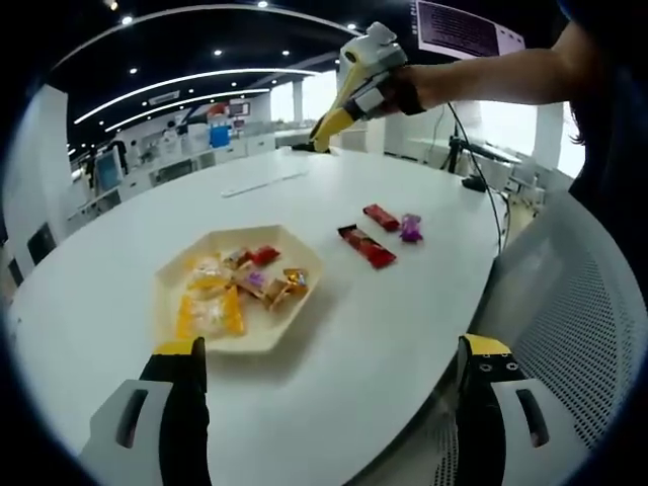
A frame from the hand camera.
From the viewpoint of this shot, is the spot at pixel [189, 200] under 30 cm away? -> No
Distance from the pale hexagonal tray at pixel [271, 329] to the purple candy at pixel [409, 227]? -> 25.9 cm or so.
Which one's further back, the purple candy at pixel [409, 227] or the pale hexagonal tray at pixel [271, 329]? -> the purple candy
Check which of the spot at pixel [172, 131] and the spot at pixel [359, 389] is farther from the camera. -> The spot at pixel [172, 131], I'd say.
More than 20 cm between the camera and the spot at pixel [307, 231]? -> Yes
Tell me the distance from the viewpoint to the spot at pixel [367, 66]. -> Roughly 21.2 cm.
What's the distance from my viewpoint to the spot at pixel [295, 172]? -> Close to 68.2 cm.
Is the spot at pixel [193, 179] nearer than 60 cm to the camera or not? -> No
